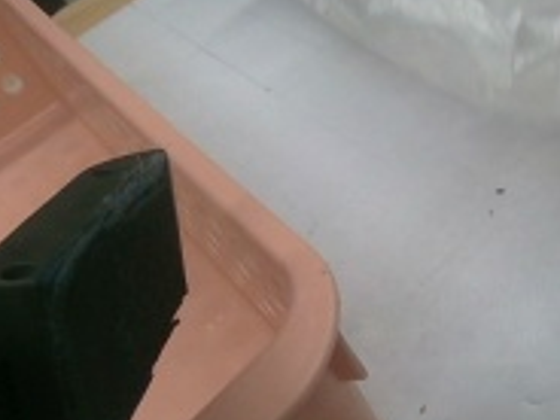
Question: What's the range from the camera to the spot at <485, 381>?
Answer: 165 mm

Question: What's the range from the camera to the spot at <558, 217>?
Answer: 187 mm

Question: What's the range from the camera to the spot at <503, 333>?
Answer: 171 mm

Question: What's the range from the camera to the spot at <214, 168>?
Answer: 128 mm

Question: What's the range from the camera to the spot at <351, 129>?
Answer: 251 mm

